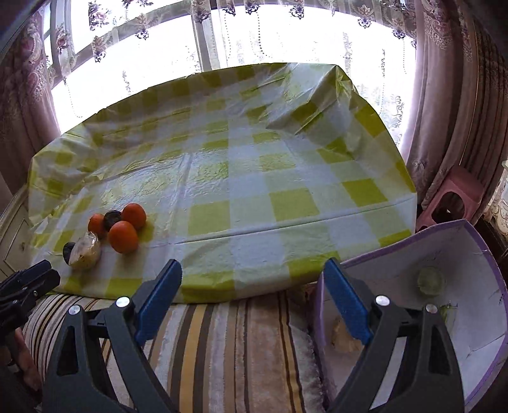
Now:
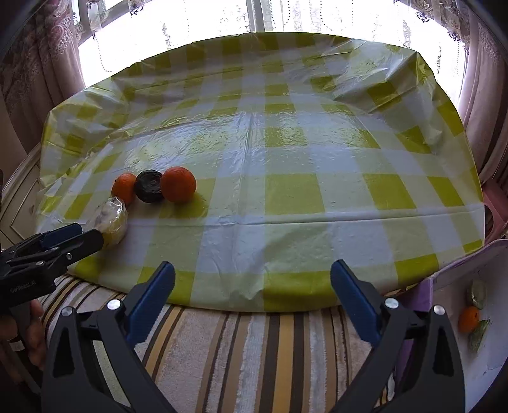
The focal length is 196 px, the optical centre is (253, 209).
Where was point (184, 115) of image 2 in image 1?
[142, 159]
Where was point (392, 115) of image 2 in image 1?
[315, 132]
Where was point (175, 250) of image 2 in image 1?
[130, 265]
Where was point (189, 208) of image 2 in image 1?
[140, 235]
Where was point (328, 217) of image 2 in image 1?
[231, 232]
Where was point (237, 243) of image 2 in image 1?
[167, 257]
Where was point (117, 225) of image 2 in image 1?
[93, 250]
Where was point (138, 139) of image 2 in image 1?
[106, 183]
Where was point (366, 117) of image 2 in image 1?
[292, 139]
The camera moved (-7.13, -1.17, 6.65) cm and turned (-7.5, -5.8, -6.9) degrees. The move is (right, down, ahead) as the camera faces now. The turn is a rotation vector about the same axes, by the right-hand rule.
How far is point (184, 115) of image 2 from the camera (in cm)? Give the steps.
Match in image 1: (142, 159)
Lens distortion: too large to triangulate
Depth: about 37.4 cm
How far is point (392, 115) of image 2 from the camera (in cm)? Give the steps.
Match in image 1: (315, 132)
Lens distortion: too large to triangulate
Depth: about 26.1 cm
